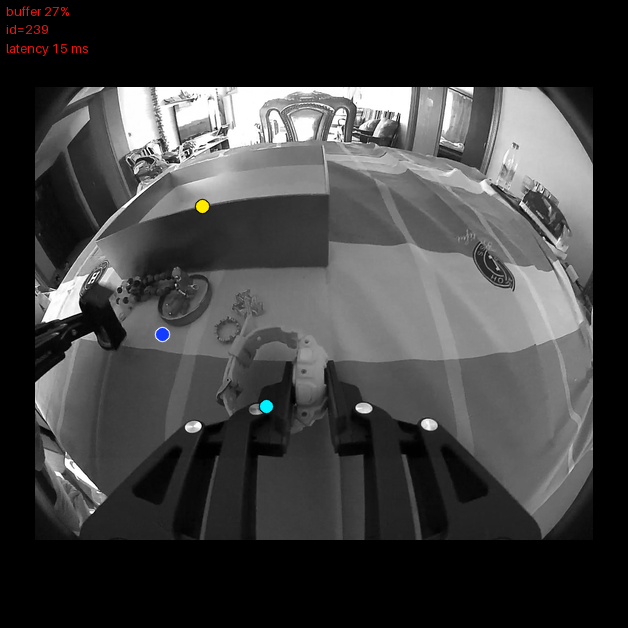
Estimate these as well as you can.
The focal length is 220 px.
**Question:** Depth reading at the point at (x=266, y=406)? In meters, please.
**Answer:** About 0.081 meters.

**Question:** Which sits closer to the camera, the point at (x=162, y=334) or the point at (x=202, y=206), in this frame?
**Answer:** The point at (x=202, y=206) is in front.

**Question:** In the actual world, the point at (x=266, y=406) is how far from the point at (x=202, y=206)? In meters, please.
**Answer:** Roughly 0.153 meters.

